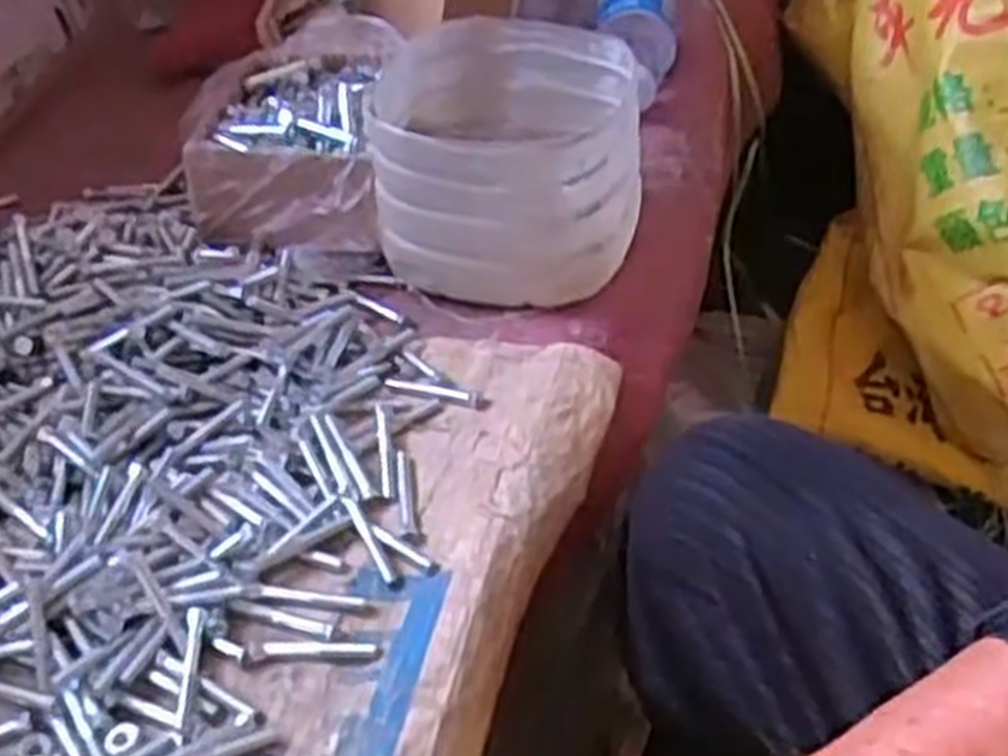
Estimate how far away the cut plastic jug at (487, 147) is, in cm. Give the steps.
Endpoints: (503, 20), (503, 309)
Physical span ≈ 17.8 cm
Span in pixels = 309 - 20 = 289 px
Focal length ≈ 1140 px
Distance = focal length * physical span / span in pixels = 1140 * 17.8 / 289 = 70.2 cm
